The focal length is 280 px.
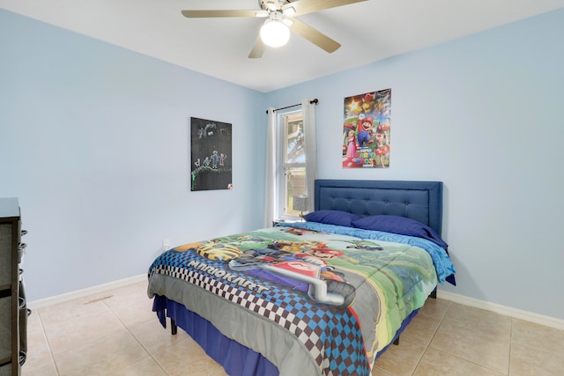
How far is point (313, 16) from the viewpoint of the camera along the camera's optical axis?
232cm

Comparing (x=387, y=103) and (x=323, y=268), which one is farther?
(x=387, y=103)

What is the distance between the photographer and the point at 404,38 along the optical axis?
105 inches

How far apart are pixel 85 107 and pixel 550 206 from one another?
4284 millimetres

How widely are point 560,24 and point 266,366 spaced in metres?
3.28

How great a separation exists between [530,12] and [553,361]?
8.67 feet

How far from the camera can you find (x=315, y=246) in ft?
7.36

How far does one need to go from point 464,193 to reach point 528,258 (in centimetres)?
72

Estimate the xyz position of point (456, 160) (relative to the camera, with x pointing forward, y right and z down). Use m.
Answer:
(2.70, 1.71, -0.27)

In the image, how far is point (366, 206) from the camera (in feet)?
10.6

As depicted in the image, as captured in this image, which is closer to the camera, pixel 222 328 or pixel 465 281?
pixel 222 328

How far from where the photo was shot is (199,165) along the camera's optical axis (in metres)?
3.67

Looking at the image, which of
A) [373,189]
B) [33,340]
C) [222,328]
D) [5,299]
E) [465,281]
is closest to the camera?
[5,299]

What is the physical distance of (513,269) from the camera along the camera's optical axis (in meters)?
2.45

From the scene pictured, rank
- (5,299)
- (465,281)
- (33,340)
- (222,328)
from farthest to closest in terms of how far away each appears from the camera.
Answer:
1. (465,281)
2. (33,340)
3. (222,328)
4. (5,299)

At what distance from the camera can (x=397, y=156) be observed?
3080 millimetres

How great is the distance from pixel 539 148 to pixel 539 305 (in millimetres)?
1333

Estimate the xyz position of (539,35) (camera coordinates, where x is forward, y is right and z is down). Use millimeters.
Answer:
(2287, 2143, -1267)

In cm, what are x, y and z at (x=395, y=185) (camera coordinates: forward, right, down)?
(302, 124, -3)

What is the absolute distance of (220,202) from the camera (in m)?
3.97

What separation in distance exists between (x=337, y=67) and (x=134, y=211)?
2943mm

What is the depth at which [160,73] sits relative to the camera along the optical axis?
10.6ft

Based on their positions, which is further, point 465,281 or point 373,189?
point 373,189
